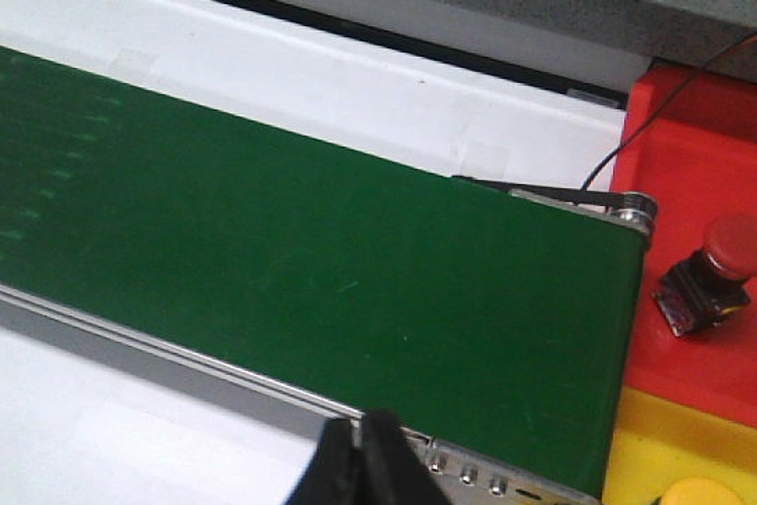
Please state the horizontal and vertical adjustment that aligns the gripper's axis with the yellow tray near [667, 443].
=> 0.167 metres right, 0.143 metres down
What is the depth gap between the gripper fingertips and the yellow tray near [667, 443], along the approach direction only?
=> 0.224 metres
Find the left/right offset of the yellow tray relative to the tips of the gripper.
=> 0.167 metres right
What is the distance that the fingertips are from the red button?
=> 0.314 metres
